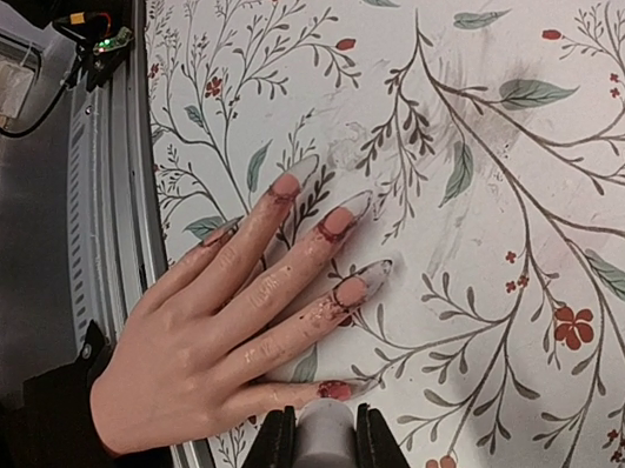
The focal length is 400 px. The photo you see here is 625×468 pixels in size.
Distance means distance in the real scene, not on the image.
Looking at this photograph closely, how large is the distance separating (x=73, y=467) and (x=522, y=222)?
276mm

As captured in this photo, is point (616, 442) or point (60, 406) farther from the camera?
point (60, 406)

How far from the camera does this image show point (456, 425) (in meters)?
0.130

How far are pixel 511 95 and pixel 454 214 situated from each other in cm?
5.3

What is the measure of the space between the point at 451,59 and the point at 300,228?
0.101 metres

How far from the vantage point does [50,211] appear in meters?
0.365

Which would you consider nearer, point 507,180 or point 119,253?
point 507,180

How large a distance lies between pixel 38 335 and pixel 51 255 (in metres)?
0.089

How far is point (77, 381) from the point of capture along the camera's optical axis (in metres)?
0.203

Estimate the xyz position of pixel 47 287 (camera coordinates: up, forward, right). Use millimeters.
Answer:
(-55, 339, -264)

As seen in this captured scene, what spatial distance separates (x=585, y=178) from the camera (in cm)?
11.8

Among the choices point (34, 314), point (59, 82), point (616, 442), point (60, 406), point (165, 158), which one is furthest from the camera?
point (59, 82)

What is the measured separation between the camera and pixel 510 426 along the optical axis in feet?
0.389

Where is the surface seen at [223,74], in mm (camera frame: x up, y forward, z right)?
(101, 237, -57)

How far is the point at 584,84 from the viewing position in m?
0.121

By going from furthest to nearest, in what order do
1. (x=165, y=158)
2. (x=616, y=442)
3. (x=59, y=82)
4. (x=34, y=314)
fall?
(x=59, y=82)
(x=34, y=314)
(x=165, y=158)
(x=616, y=442)

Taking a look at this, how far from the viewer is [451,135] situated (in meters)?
0.150

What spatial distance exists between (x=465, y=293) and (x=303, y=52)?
0.149 m

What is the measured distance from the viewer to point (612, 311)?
107 millimetres

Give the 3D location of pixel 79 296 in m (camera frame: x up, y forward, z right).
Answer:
(-0.053, 0.292, -0.193)

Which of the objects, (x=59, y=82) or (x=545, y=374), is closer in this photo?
(x=545, y=374)

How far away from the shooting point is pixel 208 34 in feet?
0.842

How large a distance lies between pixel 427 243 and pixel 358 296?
0.033 m
